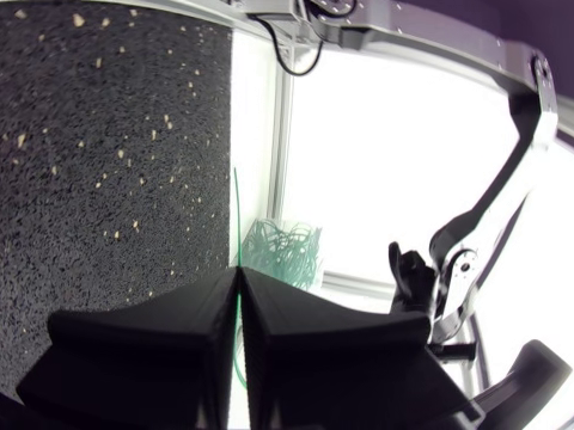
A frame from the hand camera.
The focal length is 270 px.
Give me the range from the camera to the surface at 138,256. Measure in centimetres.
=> 19.0
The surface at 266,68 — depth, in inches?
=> 19.6
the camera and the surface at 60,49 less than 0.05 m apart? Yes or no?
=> no
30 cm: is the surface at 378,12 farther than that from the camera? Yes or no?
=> no
